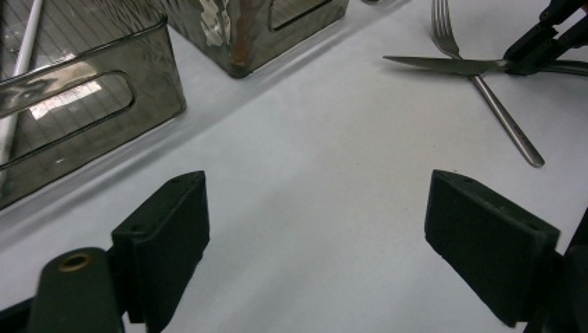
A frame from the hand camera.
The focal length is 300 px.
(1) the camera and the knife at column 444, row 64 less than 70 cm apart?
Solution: Yes
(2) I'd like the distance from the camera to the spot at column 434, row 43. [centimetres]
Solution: Around 30.8 cm
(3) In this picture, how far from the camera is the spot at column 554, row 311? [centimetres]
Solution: Around 6.1 cm
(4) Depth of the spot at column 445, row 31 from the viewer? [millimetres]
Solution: Around 313 mm
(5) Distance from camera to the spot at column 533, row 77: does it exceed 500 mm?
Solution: No
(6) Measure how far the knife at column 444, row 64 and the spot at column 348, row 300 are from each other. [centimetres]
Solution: Around 23.1 cm
